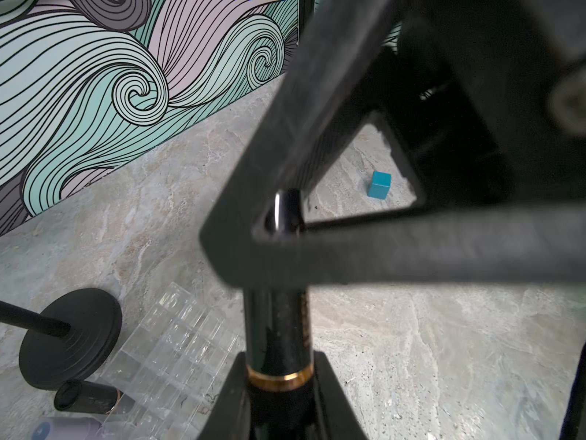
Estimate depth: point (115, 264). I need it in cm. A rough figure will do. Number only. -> 36
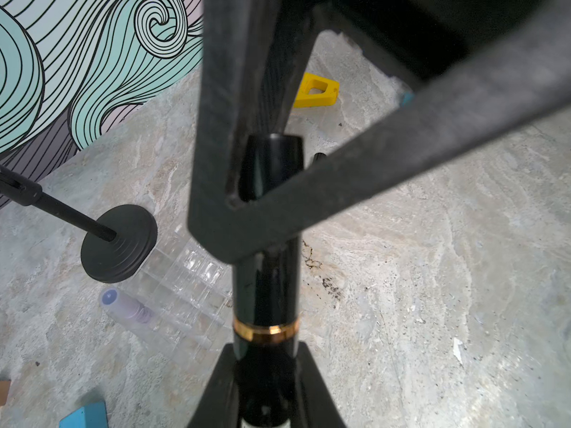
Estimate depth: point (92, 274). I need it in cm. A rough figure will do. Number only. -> 31
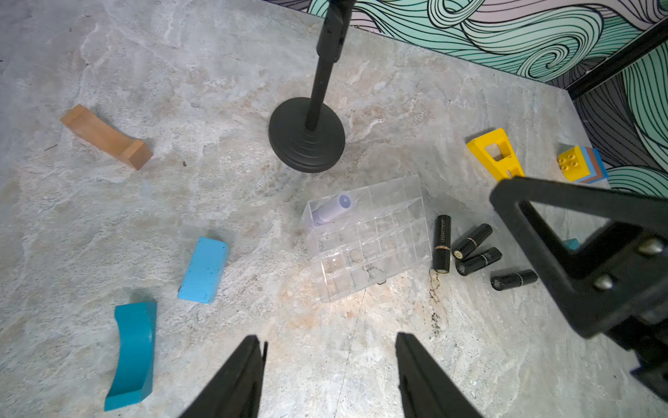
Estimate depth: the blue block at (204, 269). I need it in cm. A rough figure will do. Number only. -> 23
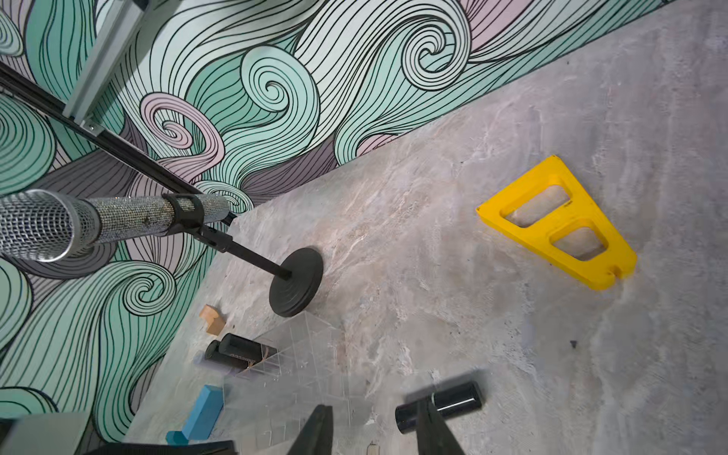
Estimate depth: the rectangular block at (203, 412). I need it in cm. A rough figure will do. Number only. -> 36
